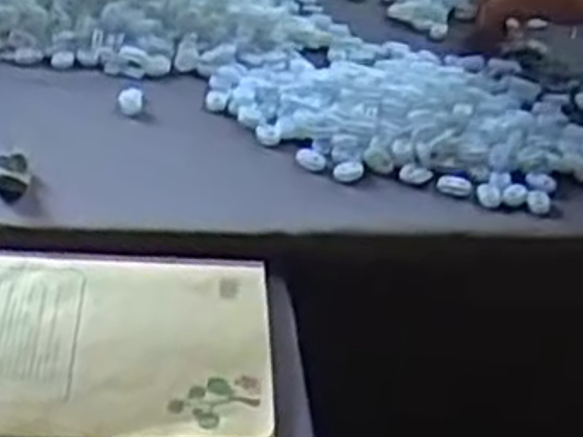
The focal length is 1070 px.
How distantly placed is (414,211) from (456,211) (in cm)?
3.1

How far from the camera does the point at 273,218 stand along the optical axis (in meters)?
0.699

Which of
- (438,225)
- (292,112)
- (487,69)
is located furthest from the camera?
(487,69)

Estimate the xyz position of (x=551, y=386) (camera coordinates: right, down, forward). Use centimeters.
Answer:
(20.7, 13.4, 86.3)

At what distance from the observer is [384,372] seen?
0.864m

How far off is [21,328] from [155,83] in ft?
1.005

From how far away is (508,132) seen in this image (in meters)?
0.805

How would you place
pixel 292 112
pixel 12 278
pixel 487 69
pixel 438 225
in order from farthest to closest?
pixel 487 69
pixel 292 112
pixel 438 225
pixel 12 278

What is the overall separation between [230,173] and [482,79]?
266mm

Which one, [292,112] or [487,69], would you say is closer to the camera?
[292,112]

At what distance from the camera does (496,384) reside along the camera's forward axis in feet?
2.839

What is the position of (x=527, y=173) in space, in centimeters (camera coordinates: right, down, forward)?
(16.7, -3.2, 77.1)

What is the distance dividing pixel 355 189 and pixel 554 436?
307 millimetres

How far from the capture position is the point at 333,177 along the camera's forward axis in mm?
759

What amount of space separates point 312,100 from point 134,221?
192mm

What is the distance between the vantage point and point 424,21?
992 mm

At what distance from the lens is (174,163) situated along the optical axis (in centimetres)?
75.1

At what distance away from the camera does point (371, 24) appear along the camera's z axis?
98.1cm

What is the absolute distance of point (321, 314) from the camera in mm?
823

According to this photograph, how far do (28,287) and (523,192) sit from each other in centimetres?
34.8

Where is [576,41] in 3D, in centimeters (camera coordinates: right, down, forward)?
(25.3, -15.6, 96.6)

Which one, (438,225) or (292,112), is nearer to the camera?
(438,225)
